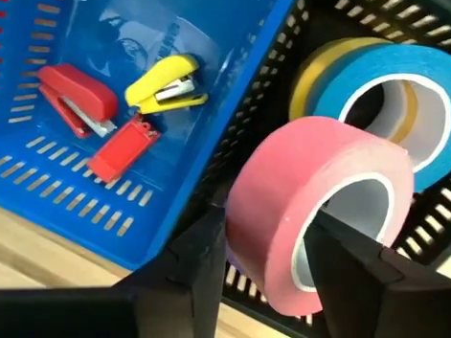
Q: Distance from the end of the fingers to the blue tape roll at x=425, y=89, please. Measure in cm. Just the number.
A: 7.3
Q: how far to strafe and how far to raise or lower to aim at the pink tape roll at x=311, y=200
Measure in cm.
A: 0.8 to the right and 1.8 up
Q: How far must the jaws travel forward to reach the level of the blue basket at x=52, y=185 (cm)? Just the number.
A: 5.1
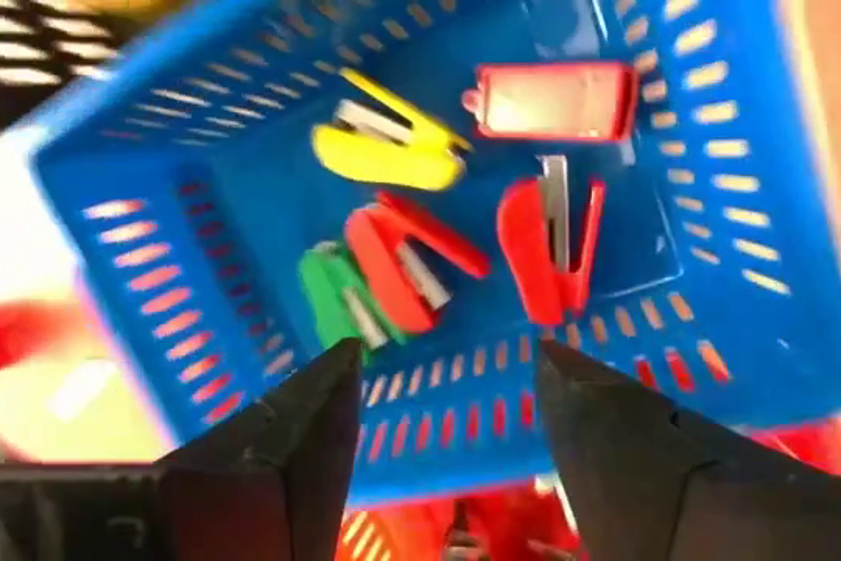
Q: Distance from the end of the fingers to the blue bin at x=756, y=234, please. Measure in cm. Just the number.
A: 6.6
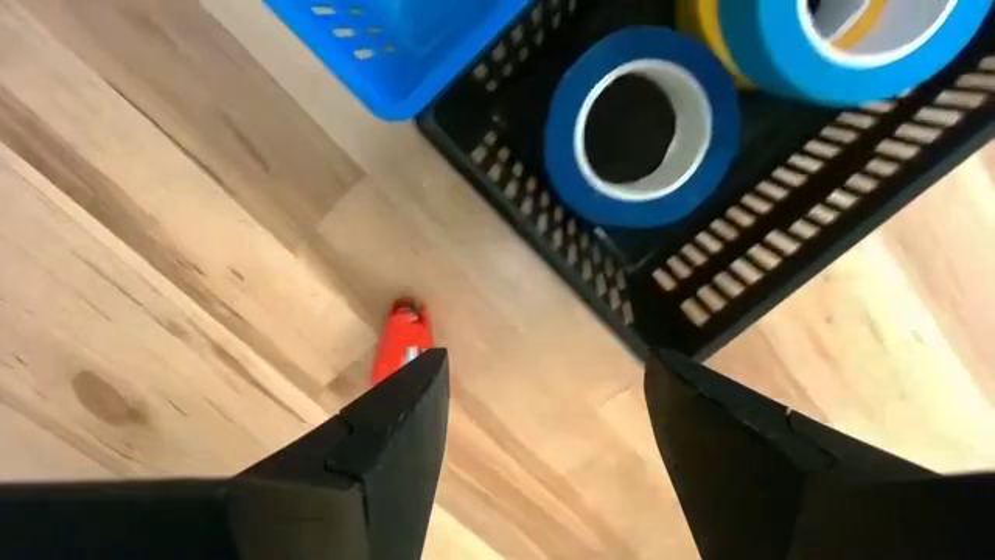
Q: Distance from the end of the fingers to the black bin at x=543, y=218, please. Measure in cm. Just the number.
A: 5.4
